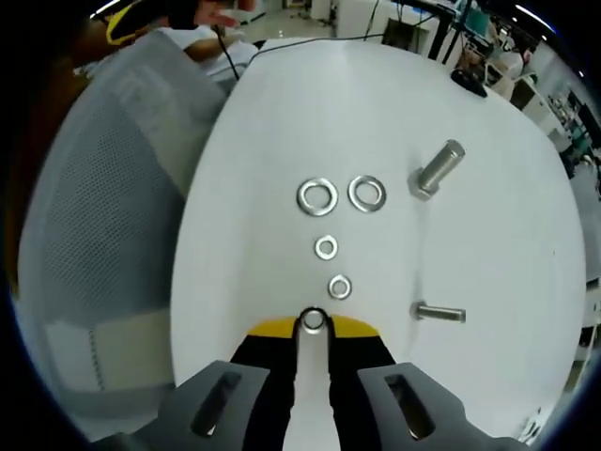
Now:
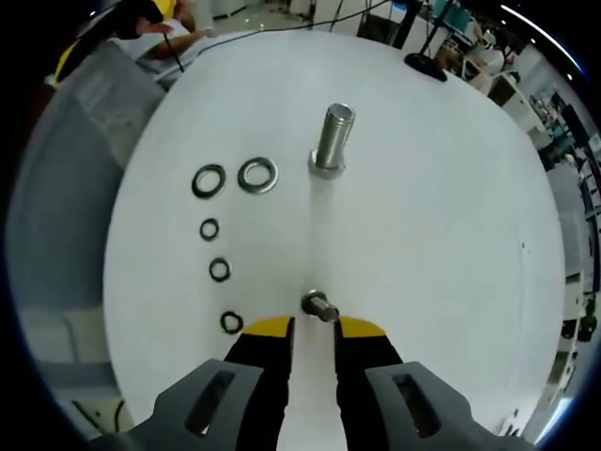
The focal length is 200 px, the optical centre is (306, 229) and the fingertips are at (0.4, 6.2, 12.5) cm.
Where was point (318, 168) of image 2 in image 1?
[420, 190]
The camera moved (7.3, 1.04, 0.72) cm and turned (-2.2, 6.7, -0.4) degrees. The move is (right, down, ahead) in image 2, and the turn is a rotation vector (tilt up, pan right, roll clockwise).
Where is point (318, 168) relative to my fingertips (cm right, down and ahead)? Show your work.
Match in image 1: (420, 190)
Lens distortion: too large to triangulate
Depth ≈ 16.4 cm
Right of the camera ≈ 1.0 cm
Down from the camera ≈ -5.2 cm
Offset = (right, down, depth) - fingertips = (1.0, -5.2, 16.4) - (0.4, 6.2, 12.5) = (0.6, -11.4, 3.9) cm
If I closed now, would that point be between the fingertips? no
